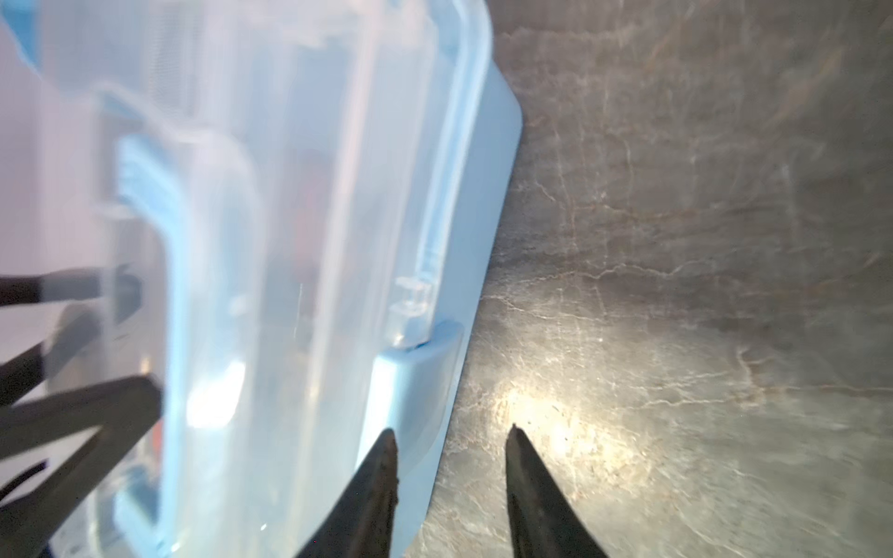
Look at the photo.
The blue latch at (415, 381) is how far from the camera?
[A] 10.2 cm
[B] 5.5 cm
Answer: [A] 10.2 cm
If the end effector should aim straight at the blue latch at (415, 381), what in-plane move is needed? In cm, please.
Answer: 1.1 cm left, 1.3 cm up.
